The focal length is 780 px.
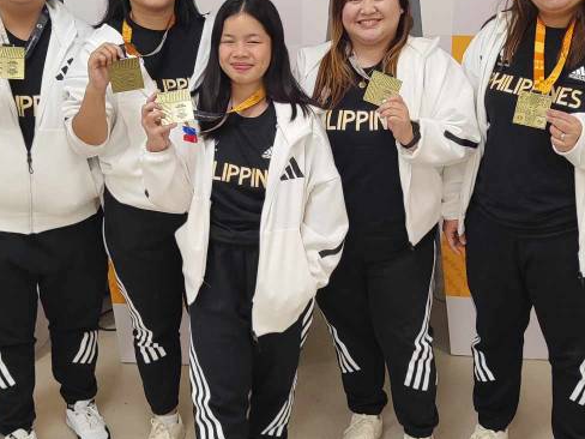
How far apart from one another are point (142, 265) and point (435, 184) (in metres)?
0.95

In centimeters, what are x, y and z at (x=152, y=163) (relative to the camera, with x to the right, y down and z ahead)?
(-39, -16, 218)

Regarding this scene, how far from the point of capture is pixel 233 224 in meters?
2.26

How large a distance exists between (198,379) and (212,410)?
10cm

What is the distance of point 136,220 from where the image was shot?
243cm

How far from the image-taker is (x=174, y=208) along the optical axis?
2.29 m

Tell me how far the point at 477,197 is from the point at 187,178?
2.91ft

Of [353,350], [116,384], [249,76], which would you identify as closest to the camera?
[249,76]

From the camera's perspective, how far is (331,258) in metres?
2.27

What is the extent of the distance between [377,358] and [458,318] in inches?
35.6

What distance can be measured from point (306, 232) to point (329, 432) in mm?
1050

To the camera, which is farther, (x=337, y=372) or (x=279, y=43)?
(x=337, y=372)

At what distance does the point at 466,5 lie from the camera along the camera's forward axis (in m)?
3.12

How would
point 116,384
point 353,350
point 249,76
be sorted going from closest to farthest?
1. point 249,76
2. point 353,350
3. point 116,384

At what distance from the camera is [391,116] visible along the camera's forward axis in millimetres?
2130

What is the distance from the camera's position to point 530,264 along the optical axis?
2.30m

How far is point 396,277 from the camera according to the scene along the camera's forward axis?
239cm

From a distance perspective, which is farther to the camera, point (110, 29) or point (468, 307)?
point (468, 307)

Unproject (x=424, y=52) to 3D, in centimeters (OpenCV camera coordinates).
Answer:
(40, -50, 230)

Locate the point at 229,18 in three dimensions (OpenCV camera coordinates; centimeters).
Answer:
(-17, -56, 216)

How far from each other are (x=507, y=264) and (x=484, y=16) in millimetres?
1258

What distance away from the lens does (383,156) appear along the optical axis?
2302 millimetres

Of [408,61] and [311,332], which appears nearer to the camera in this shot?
[408,61]
